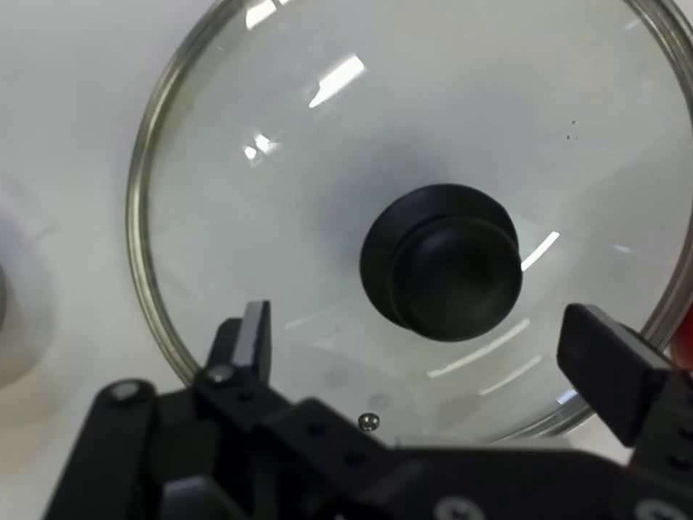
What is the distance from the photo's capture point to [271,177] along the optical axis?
0.230 meters

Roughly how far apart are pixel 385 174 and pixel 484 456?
158 millimetres

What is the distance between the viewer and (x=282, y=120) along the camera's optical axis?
0.223m

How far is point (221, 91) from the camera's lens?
0.708 feet

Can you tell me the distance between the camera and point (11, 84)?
20.4 centimetres

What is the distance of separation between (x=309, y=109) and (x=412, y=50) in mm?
48

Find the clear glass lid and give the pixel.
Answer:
[313, 231]

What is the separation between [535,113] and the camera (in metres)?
0.236

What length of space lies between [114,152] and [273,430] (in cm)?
17.1

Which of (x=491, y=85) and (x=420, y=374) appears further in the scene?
(x=420, y=374)

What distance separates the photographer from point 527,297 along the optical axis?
0.267 meters

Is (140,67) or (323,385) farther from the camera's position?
(323,385)

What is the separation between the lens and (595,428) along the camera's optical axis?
0.299m

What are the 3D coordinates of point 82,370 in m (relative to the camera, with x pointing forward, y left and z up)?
(0.251, 0.129, -0.054)

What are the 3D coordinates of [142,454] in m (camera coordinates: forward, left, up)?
(0.089, 0.035, -0.033)

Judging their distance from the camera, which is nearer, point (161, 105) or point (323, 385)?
point (161, 105)

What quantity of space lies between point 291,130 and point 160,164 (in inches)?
2.29

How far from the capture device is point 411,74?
8.80 inches
